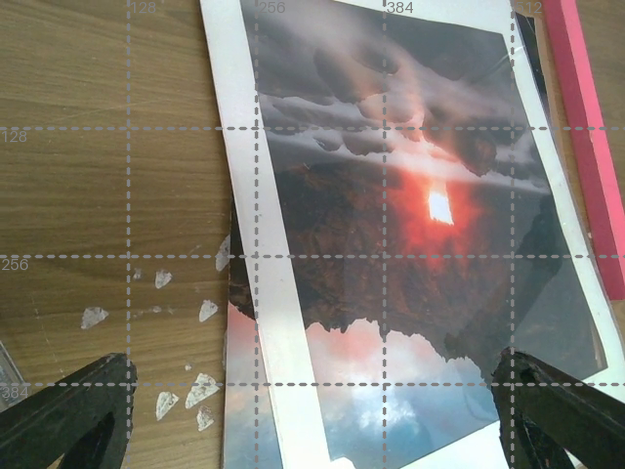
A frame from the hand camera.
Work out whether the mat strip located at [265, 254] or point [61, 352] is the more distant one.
the mat strip located at [265, 254]

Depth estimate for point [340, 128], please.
252 millimetres

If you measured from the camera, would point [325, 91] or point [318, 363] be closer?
point [318, 363]

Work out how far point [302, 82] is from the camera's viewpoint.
248 millimetres

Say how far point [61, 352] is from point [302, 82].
201 millimetres

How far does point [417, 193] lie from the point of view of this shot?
267 millimetres

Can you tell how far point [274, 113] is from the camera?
234 millimetres

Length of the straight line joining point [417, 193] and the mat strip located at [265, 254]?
121 millimetres

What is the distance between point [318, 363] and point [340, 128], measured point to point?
148 millimetres

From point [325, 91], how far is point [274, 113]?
43 millimetres

